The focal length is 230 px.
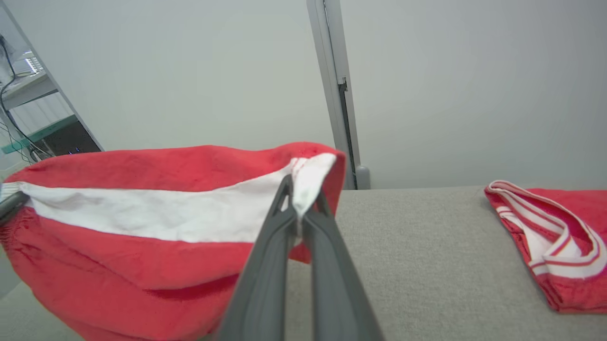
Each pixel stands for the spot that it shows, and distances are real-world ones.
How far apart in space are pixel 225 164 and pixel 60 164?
14.5 centimetres

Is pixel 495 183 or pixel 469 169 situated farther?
pixel 469 169

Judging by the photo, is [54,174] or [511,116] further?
[511,116]

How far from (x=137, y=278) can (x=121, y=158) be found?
0.088m

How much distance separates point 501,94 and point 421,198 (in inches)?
13.46

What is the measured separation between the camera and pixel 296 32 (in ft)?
1.756

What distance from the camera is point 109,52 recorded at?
0.702 meters

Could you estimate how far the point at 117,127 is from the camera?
0.884 meters

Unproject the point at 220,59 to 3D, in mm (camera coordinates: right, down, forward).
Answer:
(-215, -285, 619)

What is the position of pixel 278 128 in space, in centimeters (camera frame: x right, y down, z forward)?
(-6.6, -11.2, 68.8)

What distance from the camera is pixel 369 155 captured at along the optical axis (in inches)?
26.21

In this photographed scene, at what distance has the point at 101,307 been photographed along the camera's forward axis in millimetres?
155

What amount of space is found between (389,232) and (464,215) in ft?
0.353

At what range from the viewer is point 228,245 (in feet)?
0.450

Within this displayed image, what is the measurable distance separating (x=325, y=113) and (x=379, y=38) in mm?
213

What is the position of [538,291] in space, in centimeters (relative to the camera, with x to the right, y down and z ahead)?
(23.1, 12.3, 21.1)

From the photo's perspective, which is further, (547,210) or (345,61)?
(345,61)

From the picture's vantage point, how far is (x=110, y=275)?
160 millimetres

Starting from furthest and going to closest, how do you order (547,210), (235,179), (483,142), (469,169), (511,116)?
(469,169)
(483,142)
(511,116)
(547,210)
(235,179)

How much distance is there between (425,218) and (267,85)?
494 mm

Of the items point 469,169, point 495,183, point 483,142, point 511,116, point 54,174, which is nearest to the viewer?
point 54,174

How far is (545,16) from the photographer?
1.310 feet

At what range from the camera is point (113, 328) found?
15.0cm
